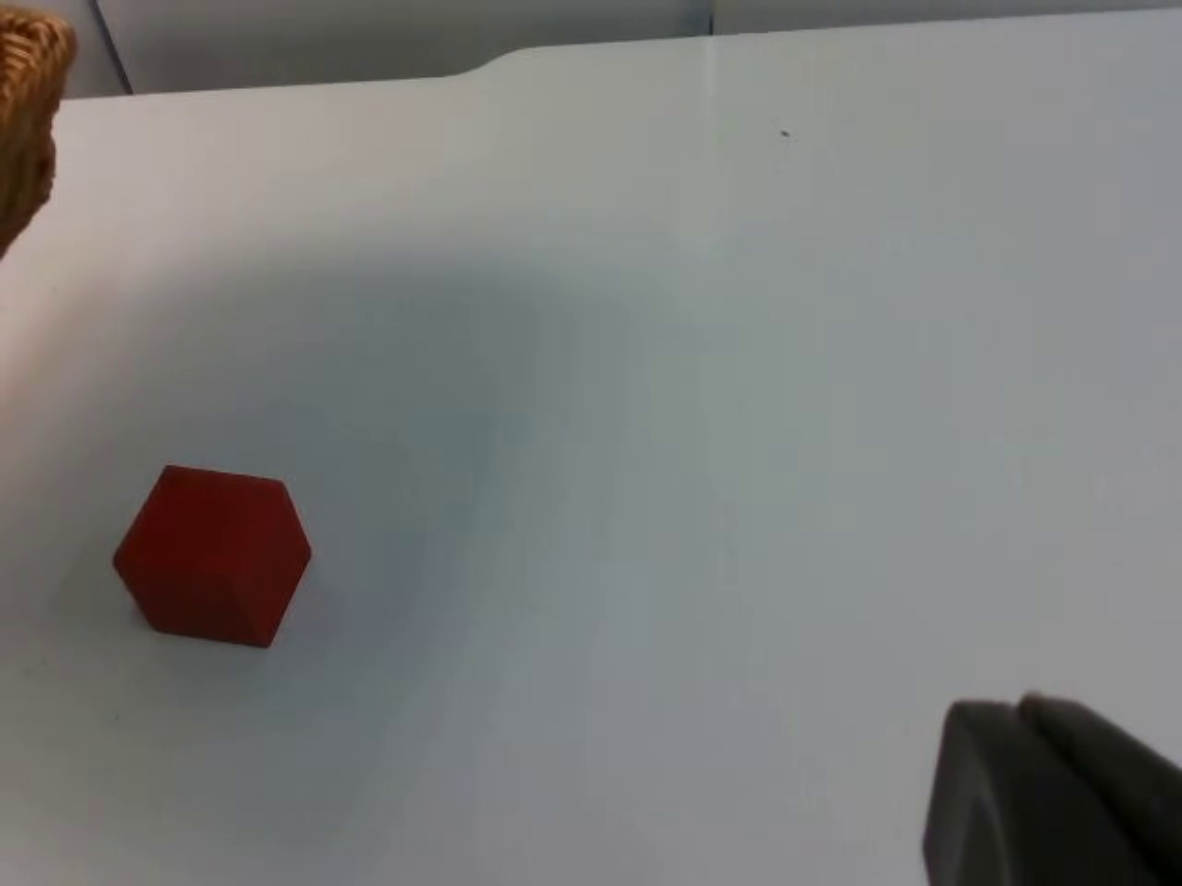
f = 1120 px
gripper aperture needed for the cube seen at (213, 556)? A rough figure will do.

Just about 7 centimetres.

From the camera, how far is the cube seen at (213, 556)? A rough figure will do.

It's roughly 42 centimetres from the lens.

